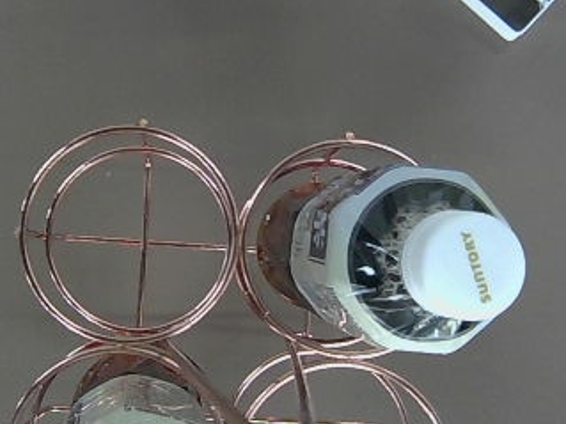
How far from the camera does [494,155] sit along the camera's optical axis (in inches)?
19.77

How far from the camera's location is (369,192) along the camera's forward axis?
30.8 centimetres

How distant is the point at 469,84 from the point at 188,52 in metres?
0.169

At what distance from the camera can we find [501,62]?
1.656 ft

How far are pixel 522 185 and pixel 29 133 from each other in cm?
29.7

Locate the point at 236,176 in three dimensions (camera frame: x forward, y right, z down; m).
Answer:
(0.495, -0.028, -0.021)

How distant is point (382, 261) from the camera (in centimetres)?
29.5

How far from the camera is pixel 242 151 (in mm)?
496

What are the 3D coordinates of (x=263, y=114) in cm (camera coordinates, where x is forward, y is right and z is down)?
(49.7, -1.2, -5.9)

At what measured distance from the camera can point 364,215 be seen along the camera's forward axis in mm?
304

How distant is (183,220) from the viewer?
1.617 ft

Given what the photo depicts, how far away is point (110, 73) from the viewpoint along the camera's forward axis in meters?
0.494

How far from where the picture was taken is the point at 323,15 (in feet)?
1.645

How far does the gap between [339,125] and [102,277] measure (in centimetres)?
17.0

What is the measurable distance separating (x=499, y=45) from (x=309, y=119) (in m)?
0.122

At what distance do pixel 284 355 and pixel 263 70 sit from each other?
17.1cm

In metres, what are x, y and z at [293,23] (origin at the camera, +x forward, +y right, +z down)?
(0.500, 0.006, -0.114)

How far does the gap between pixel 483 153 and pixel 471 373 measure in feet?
0.427
